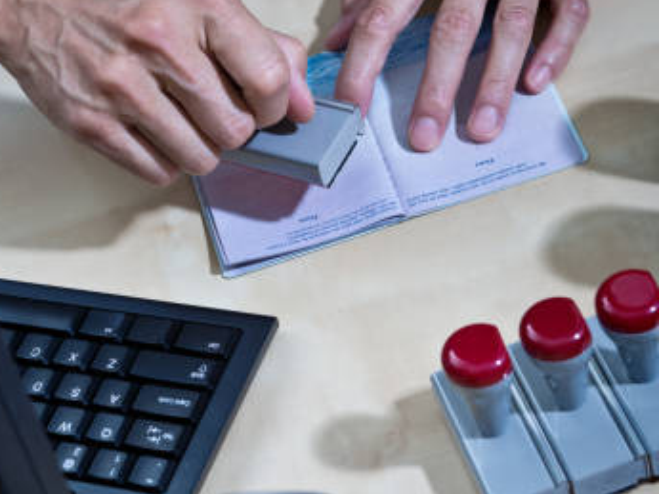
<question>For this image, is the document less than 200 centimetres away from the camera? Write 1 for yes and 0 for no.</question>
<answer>1</answer>
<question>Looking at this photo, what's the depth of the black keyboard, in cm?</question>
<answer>76.5 centimetres.</answer>
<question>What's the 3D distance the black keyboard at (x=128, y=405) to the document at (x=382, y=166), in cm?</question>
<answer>17.6 centimetres.</answer>
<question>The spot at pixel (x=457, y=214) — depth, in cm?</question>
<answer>82.6 centimetres.</answer>
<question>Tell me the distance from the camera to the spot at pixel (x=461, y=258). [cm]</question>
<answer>81.0 centimetres.</answer>
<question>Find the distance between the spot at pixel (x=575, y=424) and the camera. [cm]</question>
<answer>72.3 centimetres.</answer>
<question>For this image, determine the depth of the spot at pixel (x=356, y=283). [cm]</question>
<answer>81.4 centimetres.</answer>
